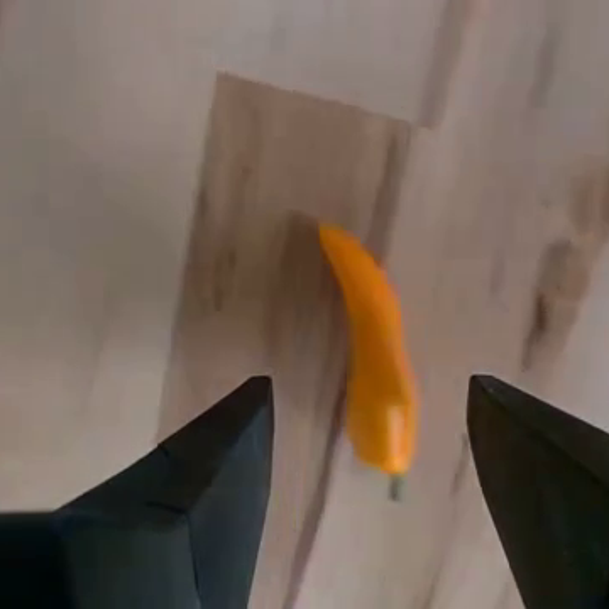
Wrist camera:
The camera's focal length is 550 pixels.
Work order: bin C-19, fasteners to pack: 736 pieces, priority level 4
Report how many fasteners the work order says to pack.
The work order says to pack 736 pieces.
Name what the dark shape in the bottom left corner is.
a gripper finger
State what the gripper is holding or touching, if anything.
The gripper isn't holding anything; its jaws are open.
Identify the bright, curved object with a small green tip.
It is an orange chili pepper.
